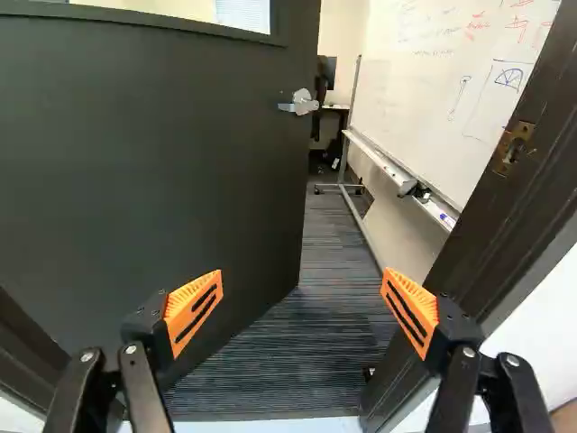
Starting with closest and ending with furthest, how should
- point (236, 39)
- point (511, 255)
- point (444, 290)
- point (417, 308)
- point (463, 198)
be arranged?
1. point (417, 308)
2. point (511, 255)
3. point (444, 290)
4. point (236, 39)
5. point (463, 198)

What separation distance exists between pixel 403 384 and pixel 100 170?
2.943 feet

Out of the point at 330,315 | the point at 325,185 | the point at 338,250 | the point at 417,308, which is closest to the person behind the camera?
the point at 417,308

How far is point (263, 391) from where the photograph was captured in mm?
887

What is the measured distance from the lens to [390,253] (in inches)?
56.21

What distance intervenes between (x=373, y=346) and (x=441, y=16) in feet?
4.882

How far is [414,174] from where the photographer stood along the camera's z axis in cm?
101.3

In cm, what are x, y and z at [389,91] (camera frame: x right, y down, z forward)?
(56.3, -81.2, 128.1)

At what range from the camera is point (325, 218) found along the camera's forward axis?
1987mm

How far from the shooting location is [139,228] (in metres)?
0.557

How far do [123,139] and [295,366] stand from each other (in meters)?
1.040

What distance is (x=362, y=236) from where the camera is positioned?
178.6 cm

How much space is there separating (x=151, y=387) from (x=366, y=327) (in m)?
1.226

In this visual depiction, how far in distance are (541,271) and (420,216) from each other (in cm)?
96.8

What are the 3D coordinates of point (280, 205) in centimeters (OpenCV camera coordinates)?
(-6.6, -9.2, 92.2)

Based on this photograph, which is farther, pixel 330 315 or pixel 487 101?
pixel 330 315

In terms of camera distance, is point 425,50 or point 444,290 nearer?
point 444,290

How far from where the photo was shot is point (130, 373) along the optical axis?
9.3 cm

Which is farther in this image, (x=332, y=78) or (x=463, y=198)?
(x=332, y=78)

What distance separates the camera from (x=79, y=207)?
17.88 inches

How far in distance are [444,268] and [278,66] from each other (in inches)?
27.64

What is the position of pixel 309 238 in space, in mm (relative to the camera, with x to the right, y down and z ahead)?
(108, 96, 1731)

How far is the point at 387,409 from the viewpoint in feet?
2.112
